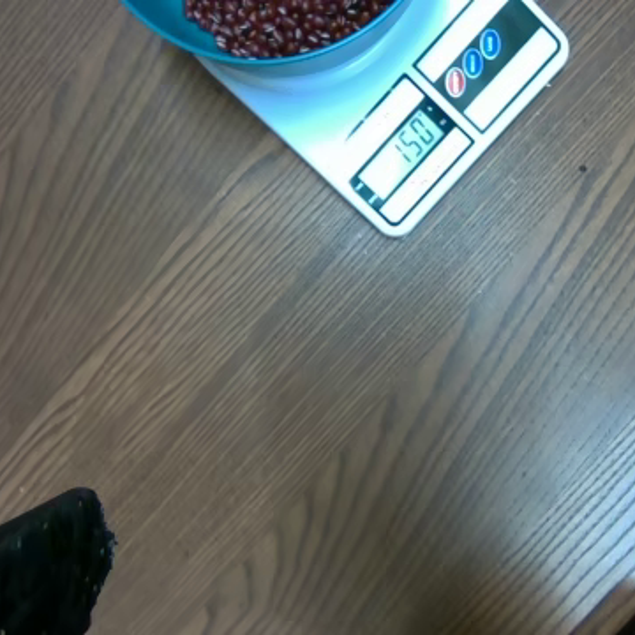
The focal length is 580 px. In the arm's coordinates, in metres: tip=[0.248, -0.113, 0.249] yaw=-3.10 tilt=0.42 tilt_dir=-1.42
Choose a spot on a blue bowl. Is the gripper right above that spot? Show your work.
Blue bowl: pixel (353, 44)
Spot straight below the gripper: (408, 359)
Gap right in the picture ≈ -0.026 m
Gap up in the picture ≈ 0.156 m
Picture right, in the arm's axes = (cos(yaw), sin(yaw)) = (cos(-3.10), sin(-3.10)) = (-0.999, -0.042)
Picture up, in the arm's axes = (-sin(yaw), cos(yaw)) = (0.042, -0.999)
Move = gap right × picture right + gap up × picture up = -0.026 × (-0.999, -0.042) + 0.156 × (0.042, -0.999) = (0.033, -0.155) m
New position = tip + move = (0.248, -0.113) + (0.033, -0.155) = (0.281, -0.268) m
Distance to move = √(0.033² + (-0.155)²) = 0.158 m
Lined up (within 0.02 m)? 0.158 ≥ 0.02, so no
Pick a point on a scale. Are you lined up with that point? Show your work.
Scale: pixel (392, 120)
Spot straight below the gripper: (408, 359)
Gap right in the picture ≈ -0.010 m
Gap up in the picture ≈ 0.140 m
Picture right, in the arm's axes = (cos(yaw), sin(yaw)) = (cos(-3.10), sin(-3.10)) = (-0.999, -0.042)
Picture up, in the arm's axes = (-sin(yaw), cos(yaw)) = (0.042, -0.999)
Move = gap right × picture right + gap up × picture up = -0.010 × (-0.999, -0.042) + 0.140 × (0.042, -0.999) = (0.016, -0.139) m
New position = tip + move = (0.248, -0.113) + (0.016, -0.139) = (0.264, -0.252) m
Distance to move = √(0.016² + (-0.139)²) = 0.140 m
Lined up (within 0.02 m)? 0.140 ≥ 0.02, so no
